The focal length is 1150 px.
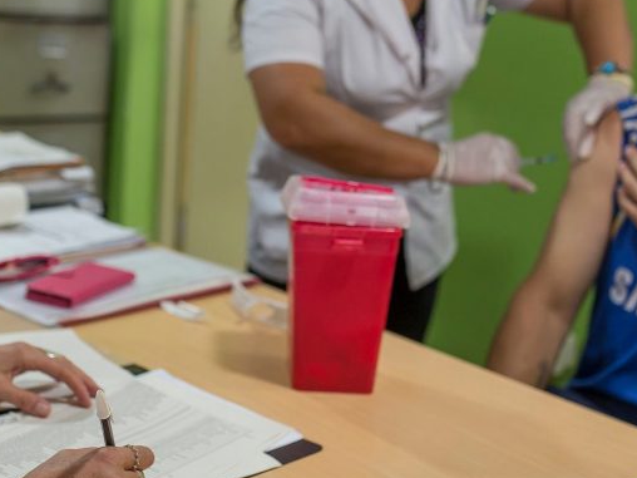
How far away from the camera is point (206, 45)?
3.67 metres

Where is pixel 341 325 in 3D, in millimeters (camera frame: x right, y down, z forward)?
(29, 110, 1468)

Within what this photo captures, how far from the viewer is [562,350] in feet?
7.45

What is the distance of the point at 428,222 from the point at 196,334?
757mm

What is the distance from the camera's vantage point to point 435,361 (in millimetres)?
1660

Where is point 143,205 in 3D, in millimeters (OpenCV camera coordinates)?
(-589, -114, 3838)

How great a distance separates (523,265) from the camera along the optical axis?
9.39 feet

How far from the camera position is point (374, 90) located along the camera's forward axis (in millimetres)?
2151

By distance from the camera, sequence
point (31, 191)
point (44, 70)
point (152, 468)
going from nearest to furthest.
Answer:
point (152, 468) → point (31, 191) → point (44, 70)

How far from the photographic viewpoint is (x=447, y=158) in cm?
211

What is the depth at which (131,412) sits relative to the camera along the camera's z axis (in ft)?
4.42

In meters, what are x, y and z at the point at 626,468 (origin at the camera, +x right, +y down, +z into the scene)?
(0.35, 0.26, 1.35)

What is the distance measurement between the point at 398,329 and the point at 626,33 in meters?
0.74

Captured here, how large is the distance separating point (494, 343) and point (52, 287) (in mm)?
779

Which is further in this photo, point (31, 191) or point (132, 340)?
point (31, 191)

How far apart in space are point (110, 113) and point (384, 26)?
72.6 inches

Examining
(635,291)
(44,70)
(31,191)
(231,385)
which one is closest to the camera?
(231,385)

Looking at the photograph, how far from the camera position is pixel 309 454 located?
1304 millimetres

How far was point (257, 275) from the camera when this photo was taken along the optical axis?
2298mm

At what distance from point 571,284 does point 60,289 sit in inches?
33.6

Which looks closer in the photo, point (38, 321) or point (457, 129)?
point (38, 321)

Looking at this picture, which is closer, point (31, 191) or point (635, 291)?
point (635, 291)

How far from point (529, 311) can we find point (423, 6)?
2.07ft
